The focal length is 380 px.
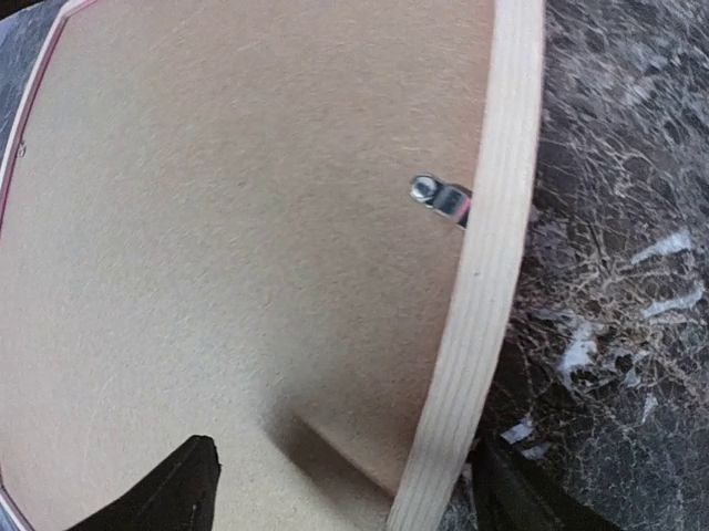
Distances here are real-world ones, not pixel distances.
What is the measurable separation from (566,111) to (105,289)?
18.7 cm

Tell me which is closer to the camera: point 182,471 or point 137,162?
point 182,471

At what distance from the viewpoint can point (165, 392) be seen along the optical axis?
0.415 ft

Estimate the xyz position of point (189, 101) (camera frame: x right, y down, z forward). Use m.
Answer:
(-0.062, -0.066, 0.134)

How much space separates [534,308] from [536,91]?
0.059 meters

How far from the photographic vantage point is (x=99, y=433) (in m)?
0.141

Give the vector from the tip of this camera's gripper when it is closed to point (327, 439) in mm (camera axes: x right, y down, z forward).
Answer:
(-5, -1, 10)

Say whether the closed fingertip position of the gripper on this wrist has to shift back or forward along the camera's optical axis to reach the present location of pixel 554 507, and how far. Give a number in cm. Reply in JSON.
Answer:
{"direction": "back", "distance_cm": 3.9}

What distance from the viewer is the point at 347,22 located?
11.3cm

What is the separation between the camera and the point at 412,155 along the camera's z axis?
10.1 cm

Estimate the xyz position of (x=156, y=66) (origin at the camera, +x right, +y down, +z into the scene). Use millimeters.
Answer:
(-87, -93, 145)

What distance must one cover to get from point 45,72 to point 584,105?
1.082ft

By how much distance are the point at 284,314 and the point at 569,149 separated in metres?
0.099

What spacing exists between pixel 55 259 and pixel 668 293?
0.855 ft

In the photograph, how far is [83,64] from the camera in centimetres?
17.4

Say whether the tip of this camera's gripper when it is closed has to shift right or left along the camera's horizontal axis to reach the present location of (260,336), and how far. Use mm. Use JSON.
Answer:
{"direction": "left", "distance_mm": 26}

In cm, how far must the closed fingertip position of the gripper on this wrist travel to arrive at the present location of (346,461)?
0.9

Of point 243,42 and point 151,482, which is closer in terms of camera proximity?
point 151,482

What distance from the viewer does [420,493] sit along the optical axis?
0.286ft

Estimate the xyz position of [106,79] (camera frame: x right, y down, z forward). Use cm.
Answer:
(-12.9, -10.1, 16.0)

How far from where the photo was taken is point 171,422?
4.93 inches

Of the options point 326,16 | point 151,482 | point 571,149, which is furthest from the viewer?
point 326,16

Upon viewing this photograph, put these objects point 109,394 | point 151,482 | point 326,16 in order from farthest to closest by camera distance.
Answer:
point 109,394, point 326,16, point 151,482

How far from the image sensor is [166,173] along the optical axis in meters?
0.134

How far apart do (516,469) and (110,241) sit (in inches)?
6.63

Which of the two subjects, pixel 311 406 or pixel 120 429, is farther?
pixel 120 429

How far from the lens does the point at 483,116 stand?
0.094 meters
